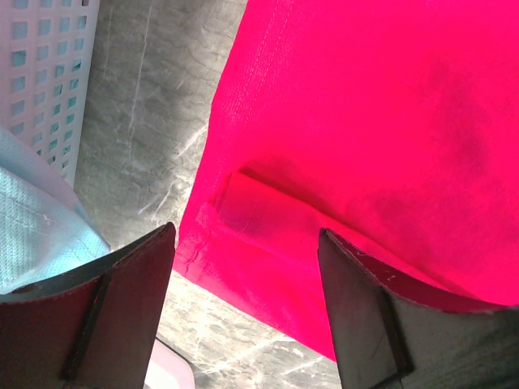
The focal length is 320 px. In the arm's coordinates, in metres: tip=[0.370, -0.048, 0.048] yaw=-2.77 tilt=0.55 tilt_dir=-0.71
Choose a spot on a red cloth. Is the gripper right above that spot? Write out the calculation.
Red cloth: pixel (365, 121)
Going straight down, the gripper lands at: (261, 210)
Error right in the image ≈ 0.048 m
Error up in the image ≈ 0.049 m
Image right, in the arm's axes = (cos(yaw), sin(yaw)) = (cos(-2.77), sin(-2.77)) = (-0.932, -0.363)
Image up, in the arm's axes = (-sin(yaw), cos(yaw)) = (0.363, -0.932)
Move = error right × image right + error up × image up = 0.048 × (-0.932, -0.363) + 0.049 × (0.363, -0.932) = (-0.027, -0.063) m
Target = tip + move = (0.370, -0.048) + (-0.027, -0.063) = (0.343, -0.111) m
Length of the move = √((-0.027)² + (-0.063)²) = 0.069 m
Lined up (within 0.02 m)? 0.069 ≥ 0.02, so no
